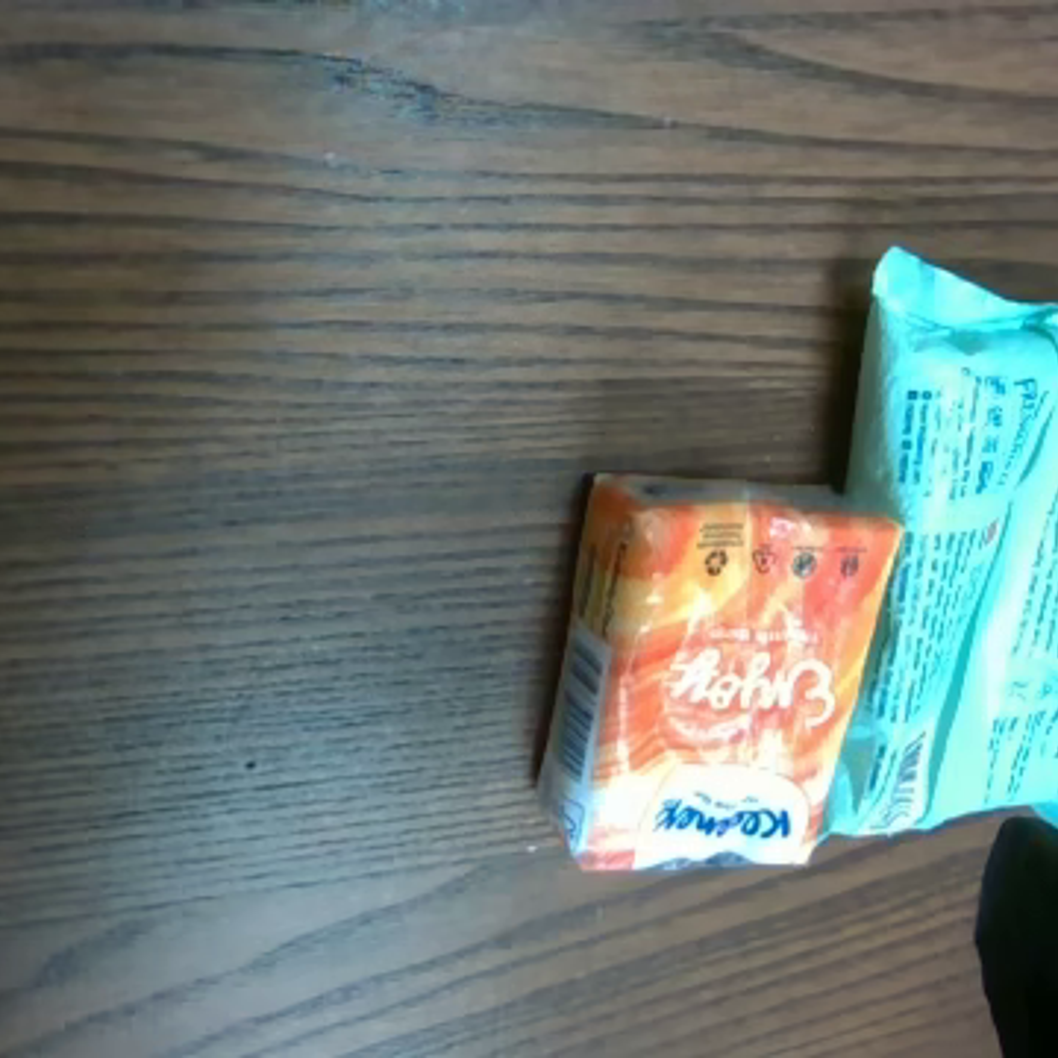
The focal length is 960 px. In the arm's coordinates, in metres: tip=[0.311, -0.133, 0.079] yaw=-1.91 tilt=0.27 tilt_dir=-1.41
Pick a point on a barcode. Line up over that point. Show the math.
Barcode: at (586, 665)
Going straight down, the gripper lands at: (348, 565)
Gap right in the picture ≈ 0.041 m
Gap up in the picture ≈ -0.018 m
Picture right, in the arm's axes = (cos(yaw), sin(yaw)) = (cos(-1.91), sin(-1.91)) = (-0.333, -0.943)
Picture up, in the arm's axes = (-sin(yaw), cos(yaw)) = (0.943, -0.333)
Move = gap right · picture right + gap up · picture up = 0.041 · (-0.333, -0.943) + (-0.018) · (0.943, -0.333) = (-0.031, -0.033) m
New position = tip + move = (0.311, -0.133) + (-0.031, -0.033) = (0.280, -0.166) m
Length of the move = √((-0.031)² + (-0.033)²) = 0.045 m
Already lined up (within 0.02 m)? 0.045 ≥ 0.02, so no
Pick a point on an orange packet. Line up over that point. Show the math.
Orange packet: at (730, 571)
Going straight down, the gripper lands at: (348, 565)
Gap right in the picture ≈ 0.064 m
Gap up in the picture ≈ 0.003 m
Picture right, in the arm's axes = (cos(yaw), sin(yaw)) = (cos(-1.91), sin(-1.91)) = (-0.333, -0.943)
Picture up, in the arm's axes = (-sin(yaw), cos(yaw)) = (0.943, -0.333)
Move = gap right · picture right + gap up · picture up = 0.064 · (-0.333, -0.943) + 0.003 · (0.943, -0.333) = (-0.018, -0.061) m
New position = tip + move = (0.311, -0.133) + (-0.018, -0.061) = (0.293, -0.194) m
Length of the move = √((-0.018)² + (-0.061)²) = 0.064 m
Already lined up (within 0.02 m)? 0.064 ≥ 0.02, so no
